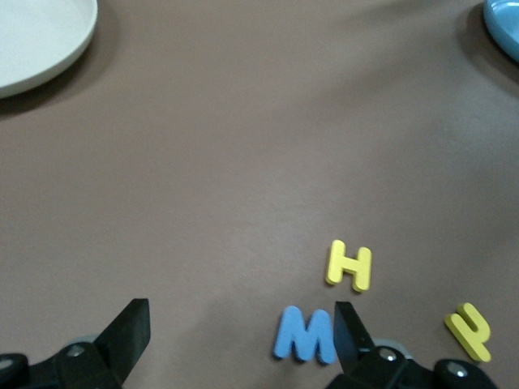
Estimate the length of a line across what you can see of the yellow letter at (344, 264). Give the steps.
Real size ~ 3.1 cm
Endpoints: (329, 260), (370, 271)
Size in pixels = sqrt((370 - 329)**2 + (271 - 260)**2) = 42 px
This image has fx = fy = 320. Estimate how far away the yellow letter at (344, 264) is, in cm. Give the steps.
Depth = focal length * real size / size in pixels = 320 * 3.1 / 42 = 23.6 cm
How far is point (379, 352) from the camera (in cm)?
10.7
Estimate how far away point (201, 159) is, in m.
0.255
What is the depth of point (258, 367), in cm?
19.3
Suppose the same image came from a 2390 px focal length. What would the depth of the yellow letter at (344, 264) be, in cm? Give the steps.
Depth = focal length * real size / size in pixels = 2390 * 3.1 / 42 = 176.4 cm
